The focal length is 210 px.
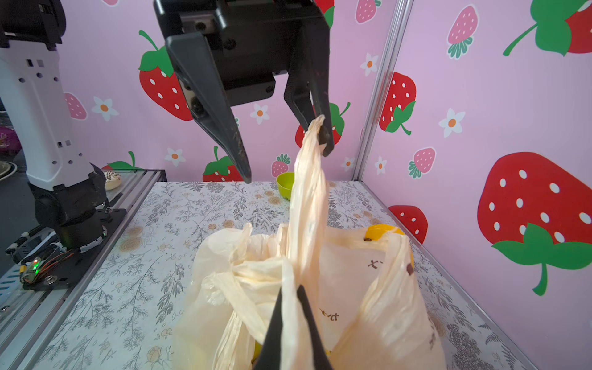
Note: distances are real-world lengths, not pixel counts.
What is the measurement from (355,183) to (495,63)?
0.478 metres

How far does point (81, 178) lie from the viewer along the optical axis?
0.364 m

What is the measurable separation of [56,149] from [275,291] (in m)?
0.421

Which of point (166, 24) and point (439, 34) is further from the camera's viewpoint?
point (439, 34)

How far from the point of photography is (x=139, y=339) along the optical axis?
11.93 inches

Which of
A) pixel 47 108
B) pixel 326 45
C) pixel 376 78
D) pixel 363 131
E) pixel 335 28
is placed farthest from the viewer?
pixel 363 131

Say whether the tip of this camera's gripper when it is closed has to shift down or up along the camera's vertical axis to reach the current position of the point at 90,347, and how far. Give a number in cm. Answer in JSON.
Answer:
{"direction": "down", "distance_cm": 16.9}

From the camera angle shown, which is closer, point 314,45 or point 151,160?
point 314,45

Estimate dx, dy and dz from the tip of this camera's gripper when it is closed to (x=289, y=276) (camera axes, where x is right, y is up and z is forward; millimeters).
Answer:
(0, 10, 0)

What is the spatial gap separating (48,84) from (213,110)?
0.368 m

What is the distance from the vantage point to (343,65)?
67.4 centimetres

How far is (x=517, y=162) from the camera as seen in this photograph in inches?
15.00

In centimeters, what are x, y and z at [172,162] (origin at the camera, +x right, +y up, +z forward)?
(-40.9, 5.5, 70.2)

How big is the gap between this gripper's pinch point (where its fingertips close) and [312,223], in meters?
0.038

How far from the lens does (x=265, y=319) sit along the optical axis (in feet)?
0.397

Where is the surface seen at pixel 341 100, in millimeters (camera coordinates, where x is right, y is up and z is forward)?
(170, 262, 724)

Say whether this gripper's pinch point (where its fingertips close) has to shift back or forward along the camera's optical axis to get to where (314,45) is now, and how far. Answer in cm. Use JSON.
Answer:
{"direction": "forward", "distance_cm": 3.9}

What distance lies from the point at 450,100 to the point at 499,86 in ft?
0.324

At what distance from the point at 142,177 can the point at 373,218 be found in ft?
2.389

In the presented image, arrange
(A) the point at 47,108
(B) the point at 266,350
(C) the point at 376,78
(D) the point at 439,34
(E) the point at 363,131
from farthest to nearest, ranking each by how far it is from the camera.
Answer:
1. (E) the point at 363,131
2. (C) the point at 376,78
3. (D) the point at 439,34
4. (A) the point at 47,108
5. (B) the point at 266,350

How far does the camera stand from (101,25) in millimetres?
513

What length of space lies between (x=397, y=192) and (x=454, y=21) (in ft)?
1.418

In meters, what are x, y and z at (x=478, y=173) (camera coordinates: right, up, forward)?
(0.398, 0.014, 0.444)

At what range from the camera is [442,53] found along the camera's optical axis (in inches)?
20.50

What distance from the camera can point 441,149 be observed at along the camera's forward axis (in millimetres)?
524

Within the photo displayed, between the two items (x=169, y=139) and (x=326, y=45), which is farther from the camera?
(x=169, y=139)

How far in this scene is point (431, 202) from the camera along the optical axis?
0.550m
